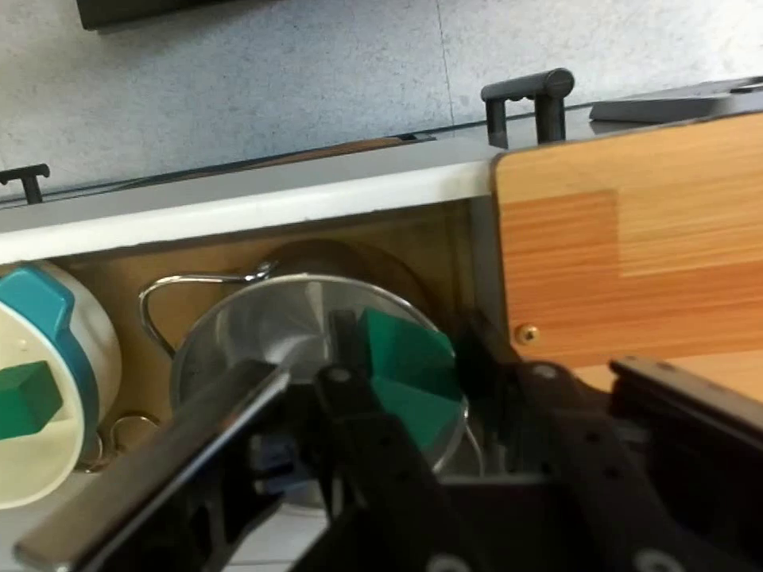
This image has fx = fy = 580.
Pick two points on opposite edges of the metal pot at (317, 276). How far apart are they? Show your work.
Physical size ≈ 14.1 cm
Opposite edges: (161, 347), (416, 278)
Size in the image = √((416 − 161)² + (347 − 278)²) = 264 px
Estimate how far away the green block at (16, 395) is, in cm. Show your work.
Physical size ≈ 4.2 cm
Opposite edges: (3, 368), (34, 433)
Size in the image = √((34 − 3)² + (433 − 368)²) = 72 px
Depth = focal length × physical size / size in the image = 580 × 4.2 / 72 = 33.8 cm
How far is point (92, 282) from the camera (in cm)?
31.6
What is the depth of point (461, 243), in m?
0.281
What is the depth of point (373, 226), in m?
0.285
